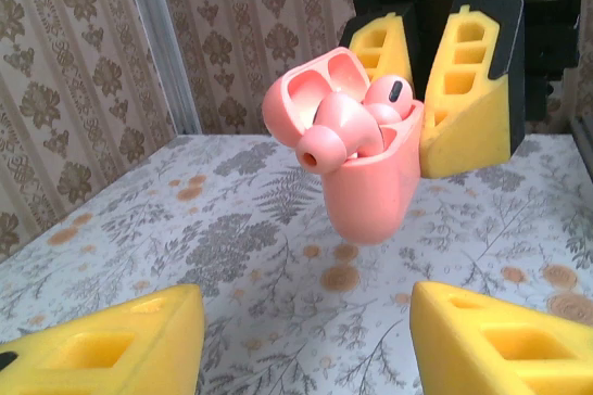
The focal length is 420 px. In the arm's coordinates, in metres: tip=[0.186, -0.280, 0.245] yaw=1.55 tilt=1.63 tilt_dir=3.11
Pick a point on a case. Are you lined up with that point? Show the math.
Case: pixel (370, 195)
Spot straight below the gripper: below the picture
Gap right in the picture: about 0.019 m
Gap up in the picture: about 0.021 m
Picture right, in the arm's axes = (cos(yaw), sin(yaw)) = (cos(1.55), sin(1.55)) = (0.021, 1.000)
Picture up, in the arm's axes = (-sin(yaw), cos(yaw)) = (-1.000, 0.021)
Move = gap right * picture right + gap up * picture up = 0.019 * (0.021, 1.000) + 0.021 * (-1.000, 0.021) = (-0.021, 0.019) m
Goal = tip + move = (0.186, -0.280) + (-0.021, 0.019) = (0.165, -0.261) m
Distance to move = sqrt((-0.021)^2 + 0.019^2) = 0.028 m
Lined up (within 0.02 m)? 0.028 >= 0.02, so no
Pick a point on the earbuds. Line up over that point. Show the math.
Earbuds: pixel (330, 135)
Spot straight below the gripper: below the picture
Gap right in the picture: about 0.012 m
Gap up in the picture: about 0.018 m
Picture right, in the arm's axes = (cos(yaw), sin(yaw)) = (cos(1.55), sin(1.55)) = (0.021, 1.000)
Picture up, in the arm's axes = (-sin(yaw), cos(yaw)) = (-1.000, 0.021)
Move = gap right * picture right + gap up * picture up = 0.012 * (0.021, 1.000) + 0.018 * (-1.000, 0.021) = (-0.018, 0.012) m
Goal = tip + move = (0.186, -0.280) + (-0.018, 0.012) = (0.168, -0.268) m
Distance to move = sqrt((-0.018)^2 + 0.012^2) = 0.022 m
Lined up before moving (within 0.02 m)? 0.022 >= 0.02, so no
